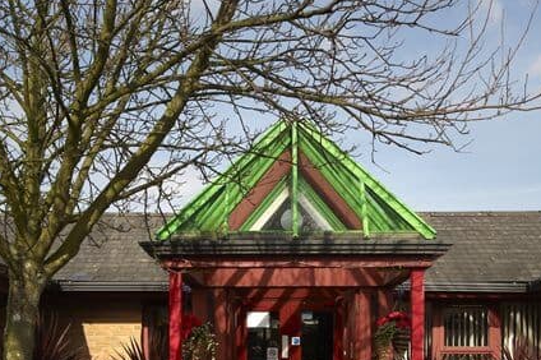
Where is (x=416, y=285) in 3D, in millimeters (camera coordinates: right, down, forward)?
(1599, 1154, 10089)

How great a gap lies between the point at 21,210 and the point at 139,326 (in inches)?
331

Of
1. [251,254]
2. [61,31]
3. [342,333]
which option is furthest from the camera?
[342,333]

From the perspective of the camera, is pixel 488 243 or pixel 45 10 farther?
pixel 488 243

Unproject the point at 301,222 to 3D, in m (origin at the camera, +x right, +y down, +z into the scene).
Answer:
(0.36, 0.49, 10.53)

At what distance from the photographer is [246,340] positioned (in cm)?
1407

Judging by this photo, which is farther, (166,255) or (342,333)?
(342,333)

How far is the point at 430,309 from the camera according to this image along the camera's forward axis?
586 inches

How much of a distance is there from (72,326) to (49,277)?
8224 mm

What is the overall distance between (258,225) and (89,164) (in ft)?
14.1

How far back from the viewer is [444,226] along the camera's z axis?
1773 centimetres

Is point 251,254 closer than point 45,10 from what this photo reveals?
No

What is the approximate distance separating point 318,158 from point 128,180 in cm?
397

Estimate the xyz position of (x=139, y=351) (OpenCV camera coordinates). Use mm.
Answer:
(-1780, 2336, 12501)

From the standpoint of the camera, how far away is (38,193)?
6.58 m

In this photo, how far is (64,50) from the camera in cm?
729

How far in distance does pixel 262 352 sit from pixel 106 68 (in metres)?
8.40

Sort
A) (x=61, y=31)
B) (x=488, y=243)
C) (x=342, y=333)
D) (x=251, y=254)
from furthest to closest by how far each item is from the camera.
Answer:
(x=488, y=243) → (x=342, y=333) → (x=251, y=254) → (x=61, y=31)

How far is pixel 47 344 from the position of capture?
41.3ft

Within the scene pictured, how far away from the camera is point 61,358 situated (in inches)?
496

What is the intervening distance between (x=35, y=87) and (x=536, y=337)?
35.6 ft

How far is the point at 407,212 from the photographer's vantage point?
33.5ft

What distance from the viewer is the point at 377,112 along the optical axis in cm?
625
